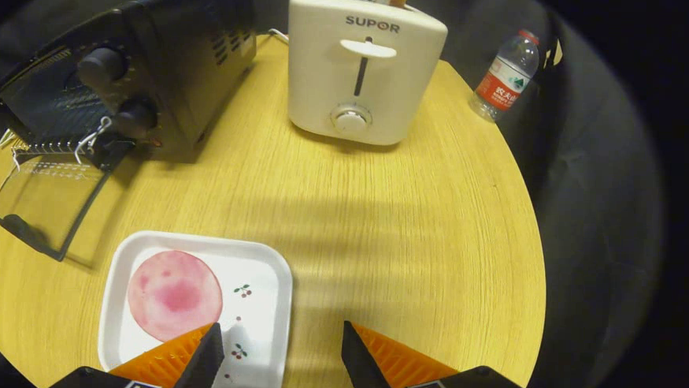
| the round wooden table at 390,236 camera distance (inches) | 7.6 |
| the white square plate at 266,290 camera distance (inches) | 5.9 |
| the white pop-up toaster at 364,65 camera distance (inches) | 7.5 |
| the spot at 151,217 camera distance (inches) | 6.6 |
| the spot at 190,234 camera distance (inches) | 6.0 |
